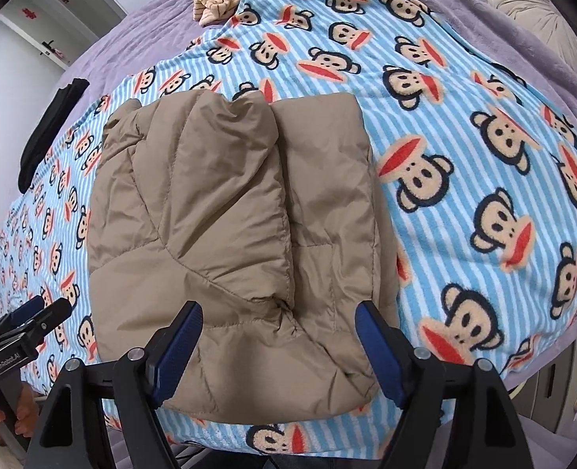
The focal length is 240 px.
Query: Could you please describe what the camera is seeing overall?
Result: A crumpled and partly folded tan or taupe piece of fabric lies on a blue-and-white striped sheet printed with cartoon animal faces. Purple-grey fabric shows around the sheet's edges, and a narrow black item lies at the upper left. Black gripper parts are visible along the bottom and left edges of the view.
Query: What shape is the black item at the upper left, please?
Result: Long and narrow
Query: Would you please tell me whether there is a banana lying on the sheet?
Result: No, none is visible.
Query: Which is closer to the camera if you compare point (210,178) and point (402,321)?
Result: point (210,178)
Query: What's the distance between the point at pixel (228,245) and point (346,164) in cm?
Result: 9.3 cm
